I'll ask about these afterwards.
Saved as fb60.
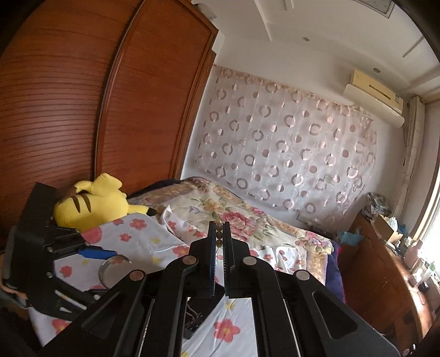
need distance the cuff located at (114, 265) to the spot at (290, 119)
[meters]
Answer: 2.05
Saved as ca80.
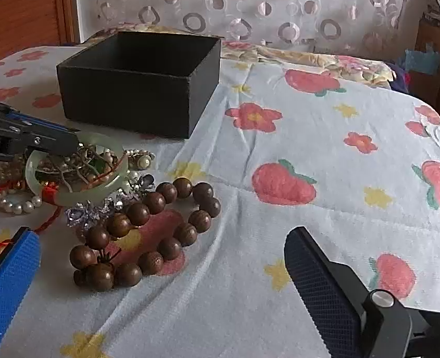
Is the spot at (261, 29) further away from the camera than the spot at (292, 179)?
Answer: yes
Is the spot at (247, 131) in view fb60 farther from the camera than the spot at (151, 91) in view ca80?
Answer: yes
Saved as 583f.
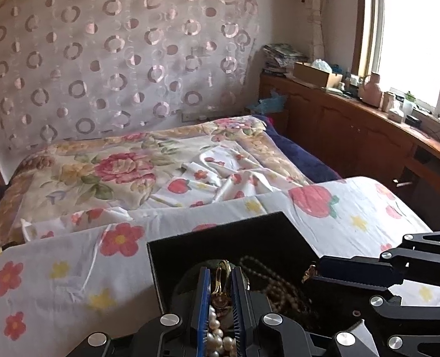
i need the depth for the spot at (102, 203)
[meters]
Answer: 0.73
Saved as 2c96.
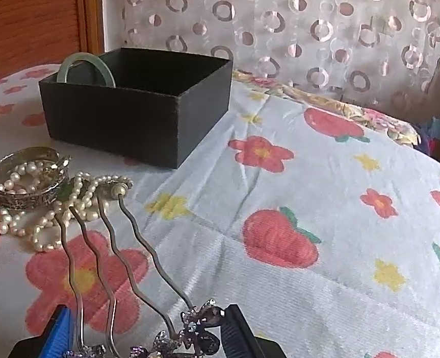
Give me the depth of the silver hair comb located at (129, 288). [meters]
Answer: 0.14
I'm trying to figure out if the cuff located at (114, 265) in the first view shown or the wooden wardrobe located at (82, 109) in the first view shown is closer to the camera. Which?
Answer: cuff
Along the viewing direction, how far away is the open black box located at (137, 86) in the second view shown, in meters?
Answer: 0.24
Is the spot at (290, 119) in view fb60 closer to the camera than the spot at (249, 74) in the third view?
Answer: yes
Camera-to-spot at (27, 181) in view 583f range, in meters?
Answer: 0.78
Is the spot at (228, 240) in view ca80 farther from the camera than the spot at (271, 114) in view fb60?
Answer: no
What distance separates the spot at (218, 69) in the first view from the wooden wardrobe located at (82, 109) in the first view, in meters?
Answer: 1.98
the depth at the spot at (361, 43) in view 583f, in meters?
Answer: 1.42
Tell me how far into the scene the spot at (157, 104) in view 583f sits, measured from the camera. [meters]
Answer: 1.88
